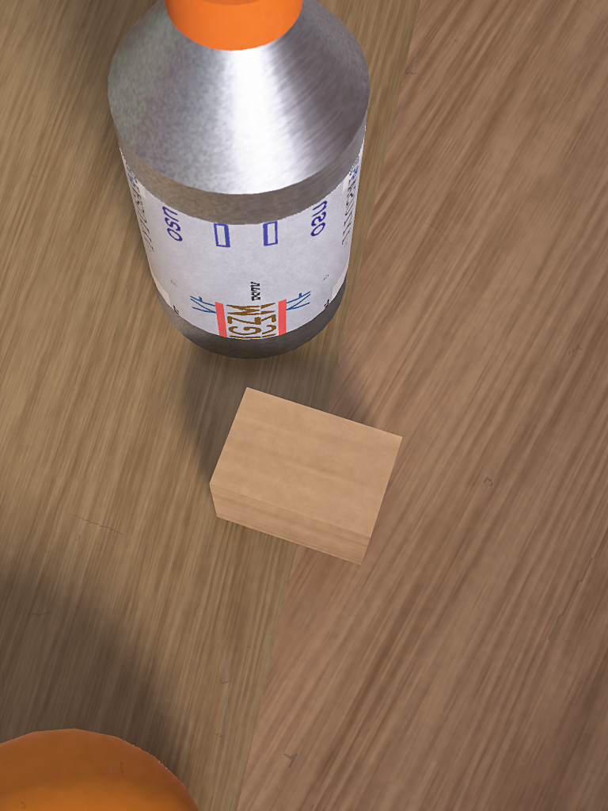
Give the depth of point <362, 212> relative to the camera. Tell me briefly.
The distance from the camera to point <362, 212> is 33.6 cm.
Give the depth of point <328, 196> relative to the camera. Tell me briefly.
The distance from the camera to point <328, 196> is 24.5 cm.
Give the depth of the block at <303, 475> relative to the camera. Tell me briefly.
The distance from the camera to the block at <303, 475> is 26.6 cm.
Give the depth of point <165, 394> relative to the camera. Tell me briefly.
The distance from the camera to point <165, 394> is 31.0 cm.
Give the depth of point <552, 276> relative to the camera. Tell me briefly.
The distance from the camera to point <552, 276> is 32.9 cm.
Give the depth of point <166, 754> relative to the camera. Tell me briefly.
The distance from the camera to point <166, 754> is 27.2 cm.
